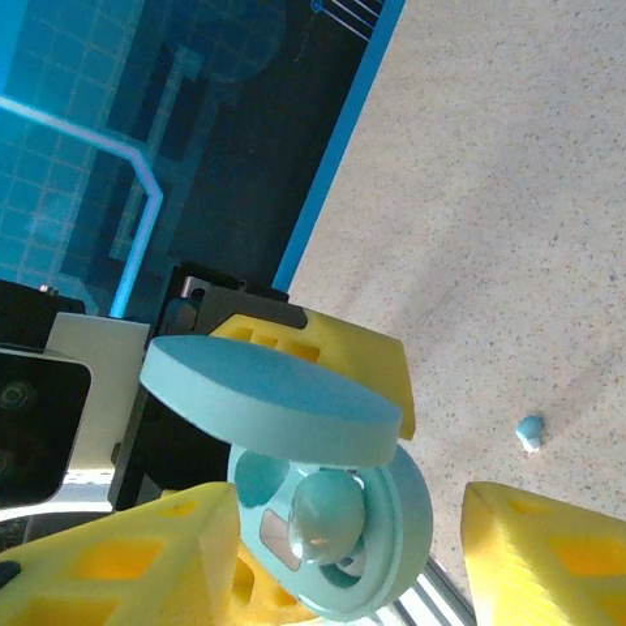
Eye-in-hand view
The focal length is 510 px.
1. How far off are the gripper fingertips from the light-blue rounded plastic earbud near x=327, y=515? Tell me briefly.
Right now, the light-blue rounded plastic earbud near x=327, y=515 is 6 millimeters from the gripper tips.
